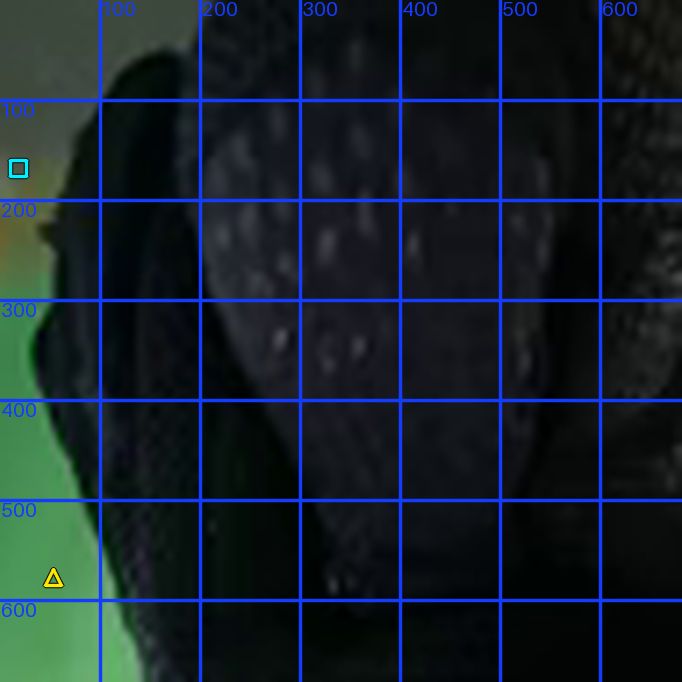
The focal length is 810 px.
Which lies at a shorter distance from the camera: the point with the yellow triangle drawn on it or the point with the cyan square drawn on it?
The point with the cyan square drawn on it.
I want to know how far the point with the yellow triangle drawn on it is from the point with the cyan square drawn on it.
108.2 centimetres.
